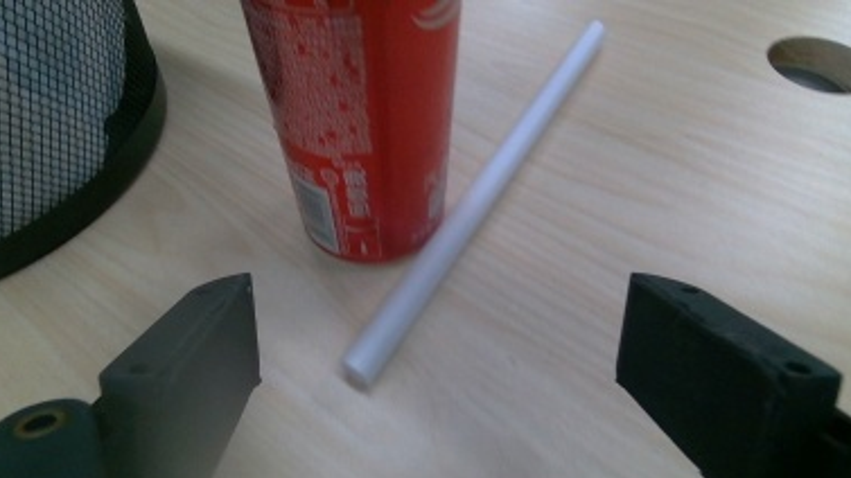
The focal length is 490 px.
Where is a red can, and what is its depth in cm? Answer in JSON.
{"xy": [353, 55], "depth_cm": 12.4}
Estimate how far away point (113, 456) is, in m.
0.065
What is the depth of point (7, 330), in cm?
17.8
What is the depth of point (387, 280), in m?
0.186
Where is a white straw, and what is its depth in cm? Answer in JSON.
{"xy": [373, 348], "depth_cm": 16.4}
